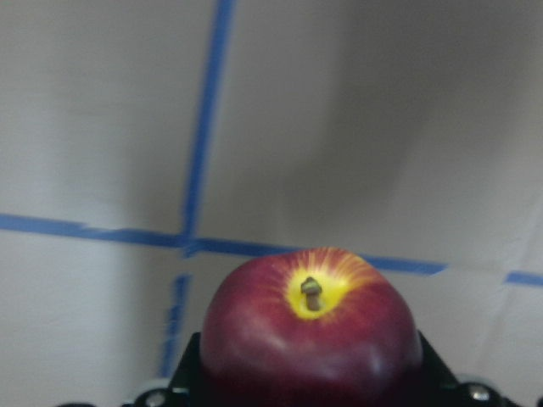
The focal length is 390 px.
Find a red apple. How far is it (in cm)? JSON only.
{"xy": [306, 328], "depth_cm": 13.1}
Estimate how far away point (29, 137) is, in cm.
22.6
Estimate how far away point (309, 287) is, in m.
0.144
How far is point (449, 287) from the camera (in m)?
0.291
